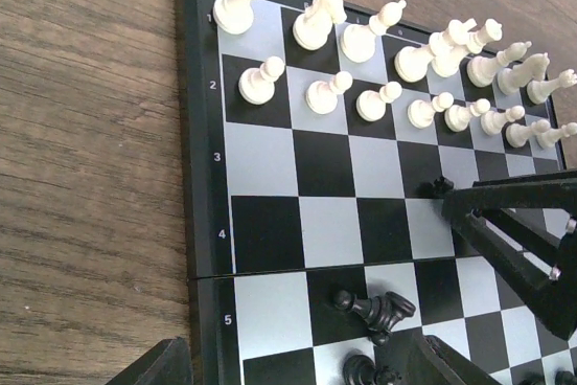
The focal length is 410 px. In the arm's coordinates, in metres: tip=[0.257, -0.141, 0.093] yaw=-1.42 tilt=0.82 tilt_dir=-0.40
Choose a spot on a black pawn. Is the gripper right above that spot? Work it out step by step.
Black pawn: at (383, 312)
Where the gripper would land: (211, 343)
Offset right in the image ≈ 0.069 m
Offset up in the image ≈ 0.011 m
Image right, in the arm's axes = (cos(yaw), sin(yaw)) = (cos(-1.42), sin(-1.42)) = (0.150, -0.989)
Image up, in the arm's axes = (-sin(yaw), cos(yaw)) = (0.989, 0.150)
Move = offset right × image right + offset up × image up = 0.069 × (0.150, -0.989) + 0.011 × (0.989, 0.150) = (0.021, -0.067) m
Target = tip + move = (0.257, -0.141) + (0.021, -0.067) = (0.278, -0.208) m
Length of the move = √(0.021² + (-0.067)²) = 0.070 m
Lined up (within 0.02 m)? 0.070 ≥ 0.02, so no
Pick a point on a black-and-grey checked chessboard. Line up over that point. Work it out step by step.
Black-and-grey checked chessboard: at (308, 205)
Where the gripper would land: (211, 343)
Offset right in the image ≈ 0.041 m
Offset up in the image ≈ 0.058 m
Image right, in the arm's axes = (cos(yaw), sin(yaw)) = (cos(-1.42), sin(-1.42)) = (0.150, -0.989)
Image up, in the arm's axes = (-sin(yaw), cos(yaw)) = (0.989, 0.150)
Move = offset right × image right + offset up × image up = 0.041 × (0.150, -0.989) + 0.058 × (0.989, 0.150) = (0.064, -0.032) m
Target = tip + move = (0.257, -0.141) + (0.064, -0.032) = (0.321, -0.173) m
Length of the move = √(0.064² + (-0.032)²) = 0.072 m
Lined up before the move (within 0.02 m)? 0.072 ≥ 0.02, so no
